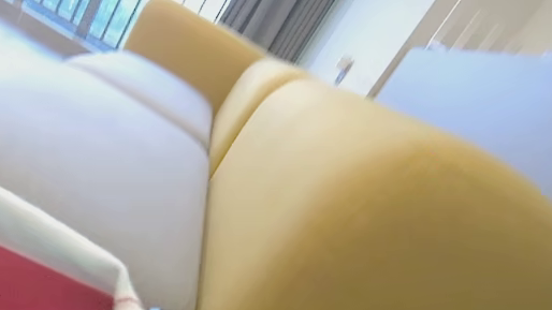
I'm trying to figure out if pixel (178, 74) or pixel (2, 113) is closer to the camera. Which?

pixel (2, 113)

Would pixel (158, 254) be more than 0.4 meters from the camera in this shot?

yes

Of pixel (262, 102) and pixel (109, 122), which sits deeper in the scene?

pixel (262, 102)

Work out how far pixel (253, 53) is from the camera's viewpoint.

~2.90 meters

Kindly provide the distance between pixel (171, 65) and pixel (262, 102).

~1.29 meters

